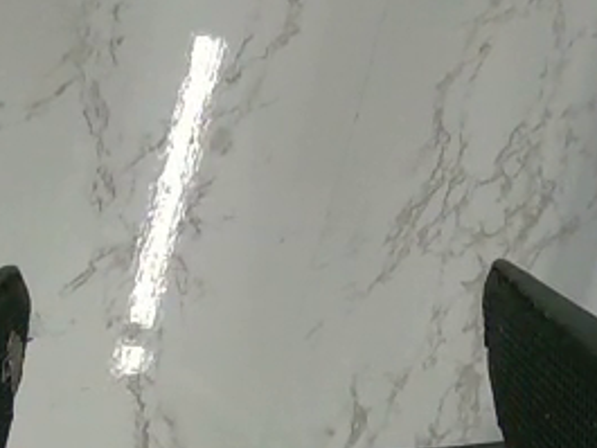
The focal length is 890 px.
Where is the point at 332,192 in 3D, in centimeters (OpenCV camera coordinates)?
(1.7, -1.7, 45.6)

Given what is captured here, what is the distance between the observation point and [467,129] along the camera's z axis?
51.0cm

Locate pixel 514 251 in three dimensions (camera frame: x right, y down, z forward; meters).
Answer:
(0.139, 0.017, 0.576)

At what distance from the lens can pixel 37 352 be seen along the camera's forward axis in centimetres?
37.4

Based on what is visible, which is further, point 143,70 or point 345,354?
point 345,354

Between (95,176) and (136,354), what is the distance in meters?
0.091

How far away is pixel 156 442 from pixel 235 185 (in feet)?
0.430

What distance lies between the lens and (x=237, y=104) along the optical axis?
402 mm

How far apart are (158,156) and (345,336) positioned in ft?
0.556

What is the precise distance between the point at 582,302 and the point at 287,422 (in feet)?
0.893

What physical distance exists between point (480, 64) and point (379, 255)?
0.406 ft

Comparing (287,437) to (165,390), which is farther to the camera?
(287,437)

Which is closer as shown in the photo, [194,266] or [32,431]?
[32,431]

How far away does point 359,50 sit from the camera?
440 millimetres

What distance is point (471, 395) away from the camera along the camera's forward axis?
0.594 metres

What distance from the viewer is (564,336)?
11.8cm

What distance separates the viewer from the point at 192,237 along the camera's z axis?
0.409m

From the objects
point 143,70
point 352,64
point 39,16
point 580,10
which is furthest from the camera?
point 580,10

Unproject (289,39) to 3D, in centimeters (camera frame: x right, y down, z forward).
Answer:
(-0.4, -8.7, 40.9)

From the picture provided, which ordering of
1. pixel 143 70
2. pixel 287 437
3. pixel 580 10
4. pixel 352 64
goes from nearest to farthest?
pixel 143 70 → pixel 352 64 → pixel 287 437 → pixel 580 10

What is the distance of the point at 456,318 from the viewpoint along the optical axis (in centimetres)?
55.8

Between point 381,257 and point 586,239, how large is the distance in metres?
0.206

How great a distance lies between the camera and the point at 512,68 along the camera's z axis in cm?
52.2
